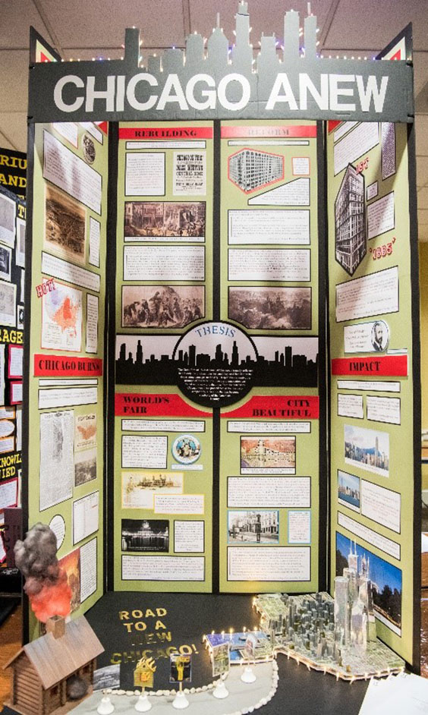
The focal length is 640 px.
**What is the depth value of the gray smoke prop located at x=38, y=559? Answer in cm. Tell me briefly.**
Close to 151 centimeters.

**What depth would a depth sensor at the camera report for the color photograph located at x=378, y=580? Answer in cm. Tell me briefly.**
Its depth is about 175 centimeters.

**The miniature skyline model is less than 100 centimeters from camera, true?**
no

